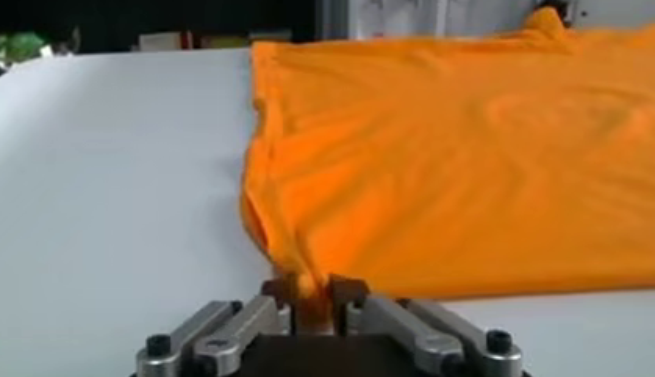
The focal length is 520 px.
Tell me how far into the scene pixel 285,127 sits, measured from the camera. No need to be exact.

39 centimeters

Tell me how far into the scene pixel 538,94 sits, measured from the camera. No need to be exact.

45 centimeters

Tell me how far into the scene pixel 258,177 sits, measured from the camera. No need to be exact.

31 centimeters

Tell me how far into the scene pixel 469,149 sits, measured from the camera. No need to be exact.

36 centimeters

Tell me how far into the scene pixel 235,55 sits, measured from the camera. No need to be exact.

58 centimeters

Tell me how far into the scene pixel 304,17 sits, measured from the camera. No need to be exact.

183 centimeters

